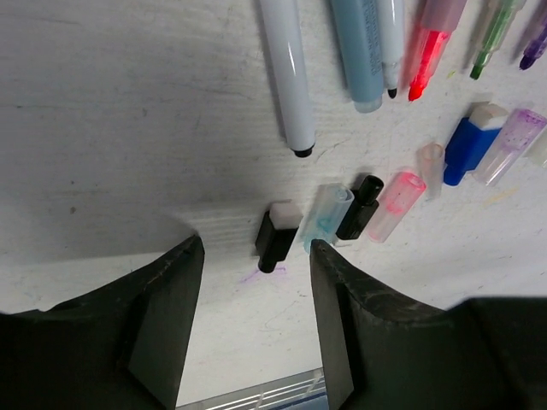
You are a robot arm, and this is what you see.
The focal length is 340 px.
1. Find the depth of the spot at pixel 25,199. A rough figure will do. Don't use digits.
eleven centimetres
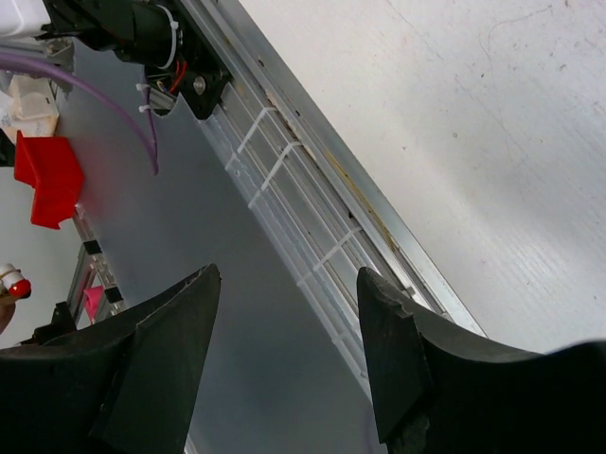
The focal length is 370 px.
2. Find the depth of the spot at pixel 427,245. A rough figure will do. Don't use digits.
twenty-eight centimetres
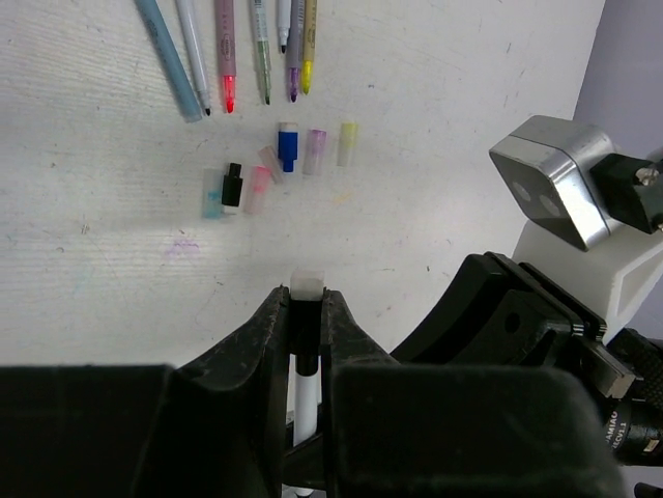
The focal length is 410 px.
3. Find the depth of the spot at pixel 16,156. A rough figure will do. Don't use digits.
twenty-four centimetres
